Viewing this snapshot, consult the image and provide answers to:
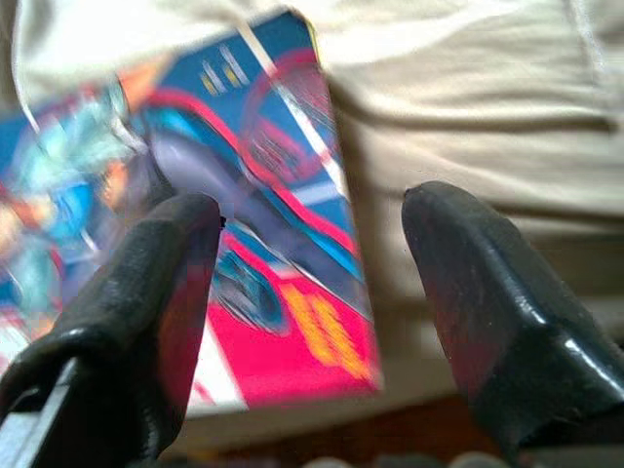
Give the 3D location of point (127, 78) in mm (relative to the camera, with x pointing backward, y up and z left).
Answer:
(-175, 69, 82)

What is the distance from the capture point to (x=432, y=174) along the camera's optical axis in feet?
0.503

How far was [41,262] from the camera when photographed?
0.559ft

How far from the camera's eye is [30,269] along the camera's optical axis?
0.171 meters

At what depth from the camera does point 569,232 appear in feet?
0.458

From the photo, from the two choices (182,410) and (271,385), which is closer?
(182,410)

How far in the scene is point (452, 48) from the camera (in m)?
0.153

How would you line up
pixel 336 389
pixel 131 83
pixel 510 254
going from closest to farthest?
pixel 510 254 < pixel 336 389 < pixel 131 83

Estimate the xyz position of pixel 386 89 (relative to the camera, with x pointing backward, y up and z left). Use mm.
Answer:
(-160, 58, -32)

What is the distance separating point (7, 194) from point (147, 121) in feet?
0.258

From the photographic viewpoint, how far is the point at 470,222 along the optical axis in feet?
0.230

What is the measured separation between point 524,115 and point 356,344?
105mm

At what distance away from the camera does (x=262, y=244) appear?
0.147 m

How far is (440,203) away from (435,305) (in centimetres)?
2.4

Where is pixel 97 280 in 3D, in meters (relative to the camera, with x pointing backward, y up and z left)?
(-0.059, -0.008, 0.032)

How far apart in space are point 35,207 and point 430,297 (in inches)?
6.96

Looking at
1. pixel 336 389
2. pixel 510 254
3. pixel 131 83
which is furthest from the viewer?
pixel 131 83

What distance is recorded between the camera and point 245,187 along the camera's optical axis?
0.151 meters

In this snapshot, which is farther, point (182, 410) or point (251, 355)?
point (251, 355)

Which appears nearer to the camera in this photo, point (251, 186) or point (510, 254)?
point (510, 254)

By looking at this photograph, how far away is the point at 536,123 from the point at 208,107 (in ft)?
0.420

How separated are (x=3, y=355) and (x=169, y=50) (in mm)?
158

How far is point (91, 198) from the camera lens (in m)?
0.170
